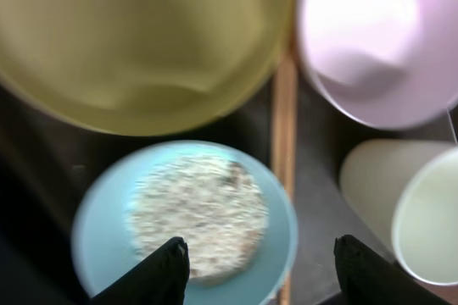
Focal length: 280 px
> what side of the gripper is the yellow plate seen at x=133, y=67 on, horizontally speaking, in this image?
left
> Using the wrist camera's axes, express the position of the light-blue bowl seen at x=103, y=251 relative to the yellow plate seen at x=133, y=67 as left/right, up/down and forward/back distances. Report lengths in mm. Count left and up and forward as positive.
(7, -109, -23)
